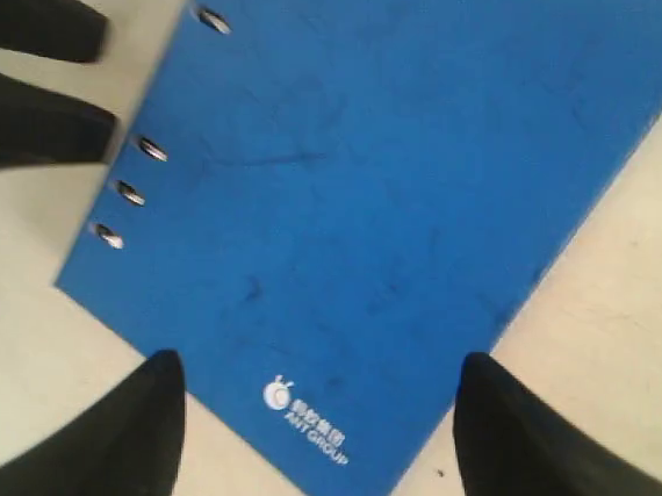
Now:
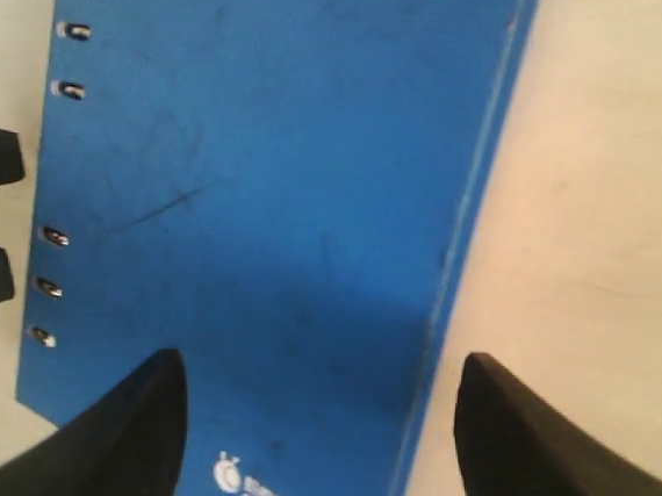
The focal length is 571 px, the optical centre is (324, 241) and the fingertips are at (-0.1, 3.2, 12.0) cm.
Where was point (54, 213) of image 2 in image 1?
[157, 125]
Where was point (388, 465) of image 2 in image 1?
[430, 419]
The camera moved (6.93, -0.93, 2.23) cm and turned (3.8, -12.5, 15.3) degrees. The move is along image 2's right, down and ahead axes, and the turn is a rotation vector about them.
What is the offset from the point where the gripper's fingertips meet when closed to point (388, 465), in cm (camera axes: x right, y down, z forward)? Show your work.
Match in image 1: (430, 419)
Lens distortion: small
Corrected for the turn = (430, 419) rotated by (-3.8, 12.5, -15.3) degrees = (624, 421)
Shift in x = 624 - 388 = 236 px
Pixels from centre = 624 - 324 = 300 px
Depth = (focal length * move right - pixels from centre * move ahead) / shift = (571 * 6.93 - 300 * 2.23) / 236 = (3957.03 - 669) / 236 = 3288.03 / 236 = 13.9 cm
Right of the camera = (x - centre x) * depth / focal length = (388 - 324) * 13.9 / 571 = 1.6 cm
Down from the camera = (y - centre y) * depth / focal length = (465 - 241) * 13.9 / 571 = 5.5 cm
From the fingertips = (right, down, depth) - fingertips = (1.6, 5.5, 13.9) - (-0.1, 3.2, 12.0) = (1.7, 2.3, 1.9) cm
Would closing now pinch that exact spot? no
